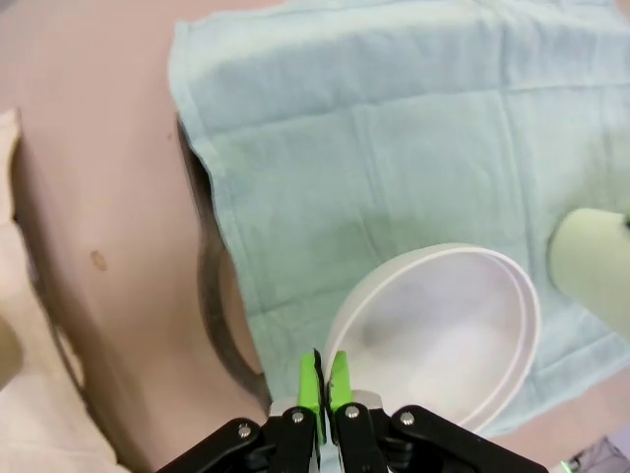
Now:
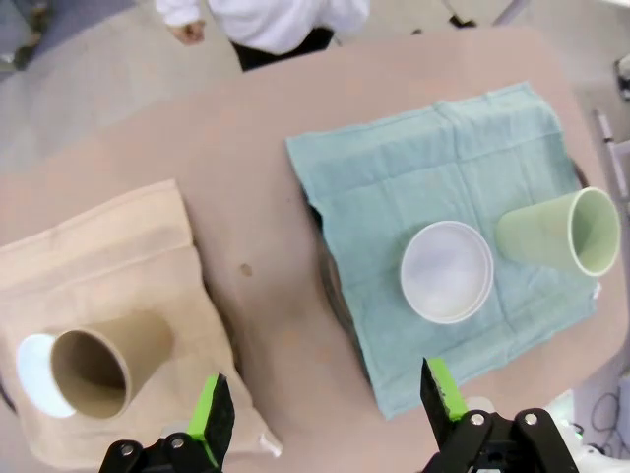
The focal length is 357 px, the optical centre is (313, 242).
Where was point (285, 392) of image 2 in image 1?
[173, 443]
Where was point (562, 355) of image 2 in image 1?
[592, 411]
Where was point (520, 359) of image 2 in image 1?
[538, 420]
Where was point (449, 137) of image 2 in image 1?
[494, 42]
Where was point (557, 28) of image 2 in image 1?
out of view
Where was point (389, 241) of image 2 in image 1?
[352, 230]
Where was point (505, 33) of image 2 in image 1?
out of view
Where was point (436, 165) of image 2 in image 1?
[464, 90]
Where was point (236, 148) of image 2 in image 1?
[96, 49]
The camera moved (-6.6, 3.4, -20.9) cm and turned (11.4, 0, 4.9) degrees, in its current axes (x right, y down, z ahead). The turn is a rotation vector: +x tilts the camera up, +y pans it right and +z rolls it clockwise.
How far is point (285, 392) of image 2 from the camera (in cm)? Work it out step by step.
Same point in image 1: (173, 443)
Lens distortion: too large to triangulate
Depth ≈ 41.8 cm
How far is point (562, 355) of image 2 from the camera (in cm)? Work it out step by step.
Same point in image 1: (592, 411)
Lens distortion: too large to triangulate
Depth ≈ 44.5 cm
